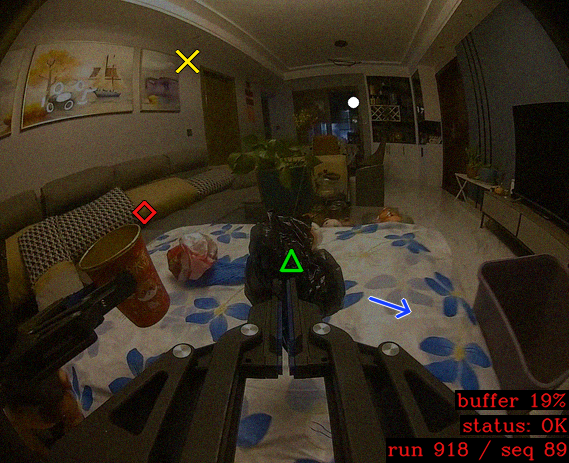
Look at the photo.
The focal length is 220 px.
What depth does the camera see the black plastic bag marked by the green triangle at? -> The black plastic bag marked by the green triangle sits about 131 millimeters away.
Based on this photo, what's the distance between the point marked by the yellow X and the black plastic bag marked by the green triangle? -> They're about 3149 millimeters apart.
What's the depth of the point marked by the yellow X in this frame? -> It's about 1998 millimeters away.
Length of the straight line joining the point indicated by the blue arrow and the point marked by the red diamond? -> My estimate is 1610 millimeters.
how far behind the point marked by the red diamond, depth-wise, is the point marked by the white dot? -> Around 2703 millimeters, I think.
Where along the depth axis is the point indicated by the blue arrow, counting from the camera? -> 218 millimeters.
